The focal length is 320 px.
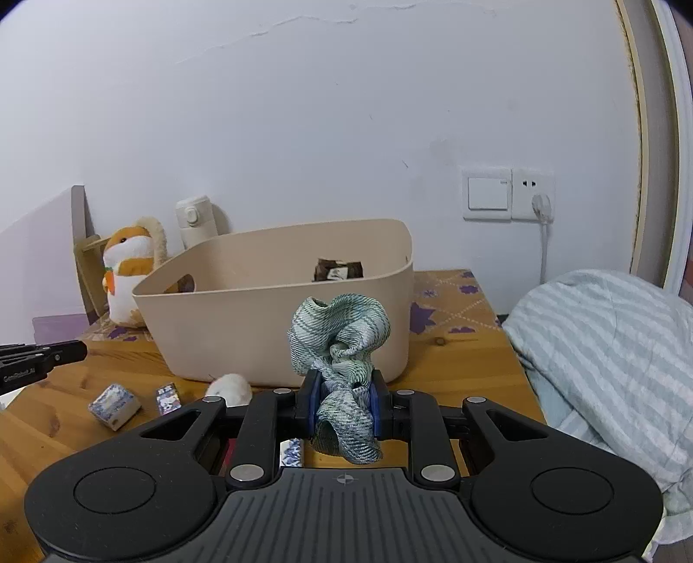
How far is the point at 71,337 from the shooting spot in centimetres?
59.1

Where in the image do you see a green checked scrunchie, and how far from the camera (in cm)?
(342,334), 13.2 cm

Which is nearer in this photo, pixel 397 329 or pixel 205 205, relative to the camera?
pixel 397 329

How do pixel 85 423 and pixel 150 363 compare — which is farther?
pixel 150 363

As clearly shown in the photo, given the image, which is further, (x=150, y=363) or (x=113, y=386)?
(x=150, y=363)

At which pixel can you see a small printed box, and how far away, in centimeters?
[169, 396], 28.0 centimeters

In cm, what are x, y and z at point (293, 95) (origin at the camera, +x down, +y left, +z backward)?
(-33.2, 8.4, -43.2)

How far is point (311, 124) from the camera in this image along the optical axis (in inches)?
17.88

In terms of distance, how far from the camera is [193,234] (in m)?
0.490

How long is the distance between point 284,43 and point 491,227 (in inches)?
18.14

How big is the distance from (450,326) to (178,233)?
0.517 m

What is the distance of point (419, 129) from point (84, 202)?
28.93 inches

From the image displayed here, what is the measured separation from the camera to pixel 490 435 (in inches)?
2.67

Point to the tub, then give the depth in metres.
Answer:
[225,334], 0.276 metres

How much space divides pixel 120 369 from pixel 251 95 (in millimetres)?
471

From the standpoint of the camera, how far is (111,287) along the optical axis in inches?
16.43

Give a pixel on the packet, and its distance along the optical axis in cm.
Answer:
[115,405], 27.7 cm

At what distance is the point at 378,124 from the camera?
44.4 centimetres

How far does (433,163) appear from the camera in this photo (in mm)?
461

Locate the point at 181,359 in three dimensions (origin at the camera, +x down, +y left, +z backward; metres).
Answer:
(0.060, 0.177, -0.313)

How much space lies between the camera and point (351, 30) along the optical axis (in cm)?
37.0
